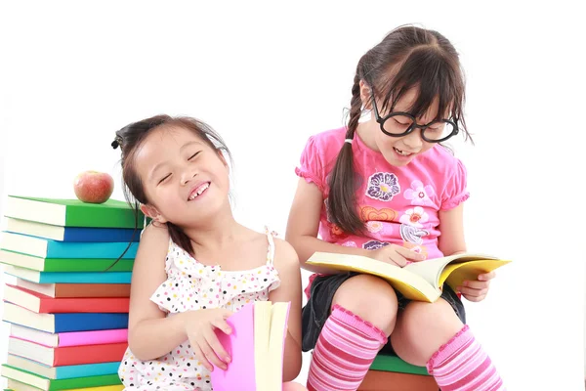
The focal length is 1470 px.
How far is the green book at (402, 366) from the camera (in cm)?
242.5
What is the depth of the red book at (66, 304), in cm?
240.1
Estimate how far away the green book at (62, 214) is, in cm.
240.6
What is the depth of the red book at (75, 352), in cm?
240.4
